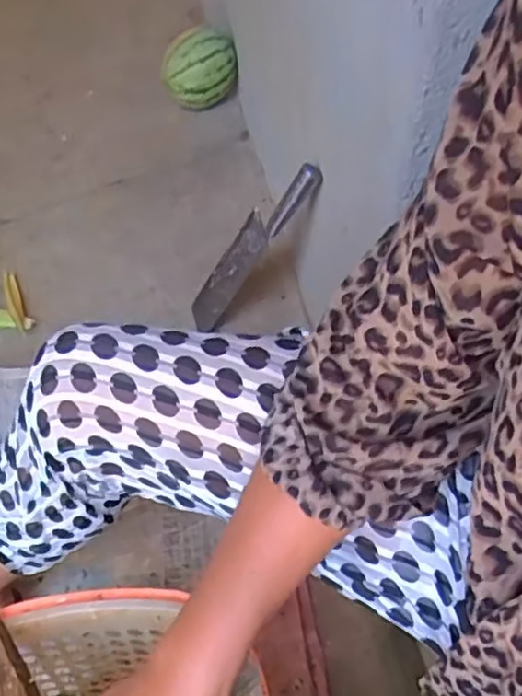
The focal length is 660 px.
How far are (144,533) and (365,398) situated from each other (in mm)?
562

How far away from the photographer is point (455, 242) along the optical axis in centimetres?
29.6

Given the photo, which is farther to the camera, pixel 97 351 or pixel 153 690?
pixel 97 351

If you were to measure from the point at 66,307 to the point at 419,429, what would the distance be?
3.082 ft

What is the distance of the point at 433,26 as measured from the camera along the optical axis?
60.3 centimetres

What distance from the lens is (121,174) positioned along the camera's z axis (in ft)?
4.843

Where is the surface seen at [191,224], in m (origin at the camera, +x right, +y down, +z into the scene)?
(-0.144, -0.232, 1.412)

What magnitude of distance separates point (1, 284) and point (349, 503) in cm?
102.6

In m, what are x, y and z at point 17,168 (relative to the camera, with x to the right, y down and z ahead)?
(-0.503, -0.347, 1.449)

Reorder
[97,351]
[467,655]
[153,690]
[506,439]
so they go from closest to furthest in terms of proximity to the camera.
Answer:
[506,439] → [467,655] → [153,690] → [97,351]

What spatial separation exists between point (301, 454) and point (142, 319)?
0.882 meters

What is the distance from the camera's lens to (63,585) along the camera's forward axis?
31.16 inches

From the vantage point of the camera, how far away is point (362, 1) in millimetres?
740

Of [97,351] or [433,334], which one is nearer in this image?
[433,334]

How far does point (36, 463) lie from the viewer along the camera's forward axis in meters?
0.524

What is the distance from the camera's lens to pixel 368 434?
387 mm

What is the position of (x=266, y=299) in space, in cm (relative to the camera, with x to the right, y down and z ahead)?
(0.8, -7.2, 121.1)

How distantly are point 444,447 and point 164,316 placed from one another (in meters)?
0.910

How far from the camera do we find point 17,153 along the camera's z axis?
147.1cm

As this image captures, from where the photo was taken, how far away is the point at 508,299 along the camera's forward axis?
0.319 meters

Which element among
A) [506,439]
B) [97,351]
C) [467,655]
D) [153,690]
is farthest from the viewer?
[97,351]

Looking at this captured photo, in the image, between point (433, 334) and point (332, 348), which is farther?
point (332, 348)

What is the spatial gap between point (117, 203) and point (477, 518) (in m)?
1.224
